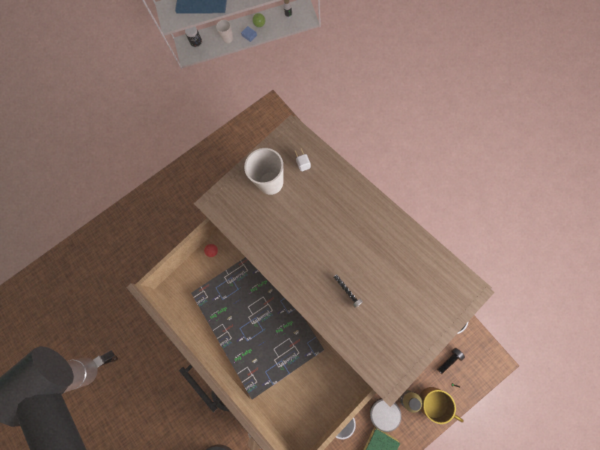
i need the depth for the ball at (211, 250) 862 millimetres
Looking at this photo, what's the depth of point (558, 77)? 2129 millimetres
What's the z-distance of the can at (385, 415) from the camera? 1141 millimetres
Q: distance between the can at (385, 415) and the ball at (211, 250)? 696 millimetres
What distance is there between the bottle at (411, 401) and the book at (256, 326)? 526 millimetres
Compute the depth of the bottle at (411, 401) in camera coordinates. 1078 millimetres
